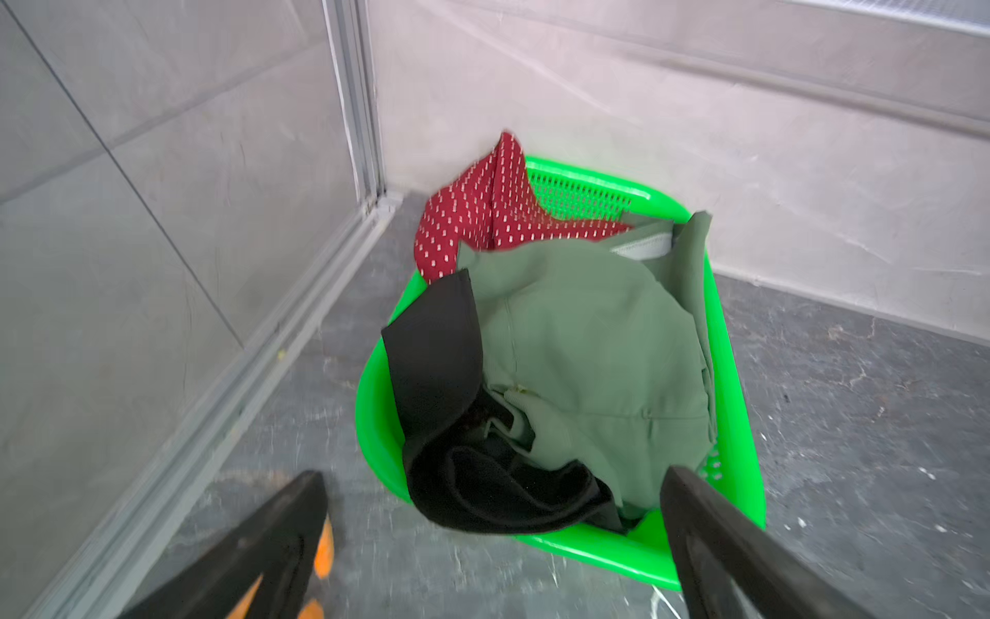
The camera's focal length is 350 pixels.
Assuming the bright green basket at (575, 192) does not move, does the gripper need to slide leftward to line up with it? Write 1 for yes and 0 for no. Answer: 0
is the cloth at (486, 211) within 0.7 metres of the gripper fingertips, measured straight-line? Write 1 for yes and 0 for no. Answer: 1
